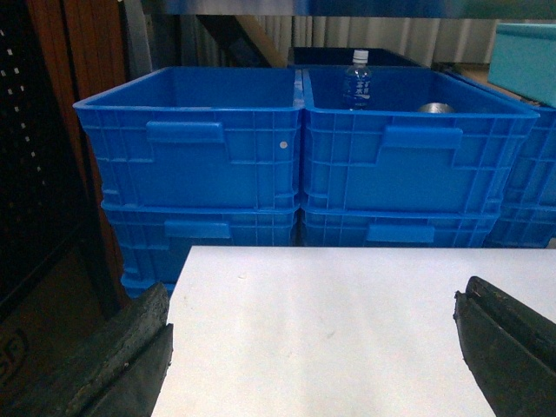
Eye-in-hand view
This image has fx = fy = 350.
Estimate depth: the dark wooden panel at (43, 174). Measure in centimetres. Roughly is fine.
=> 80 cm
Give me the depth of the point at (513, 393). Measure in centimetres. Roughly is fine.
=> 8 cm
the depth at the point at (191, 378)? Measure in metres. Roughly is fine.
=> 0.35 m
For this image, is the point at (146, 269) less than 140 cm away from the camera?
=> Yes
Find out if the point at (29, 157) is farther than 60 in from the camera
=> No
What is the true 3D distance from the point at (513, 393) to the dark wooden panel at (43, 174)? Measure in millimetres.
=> 951 mm
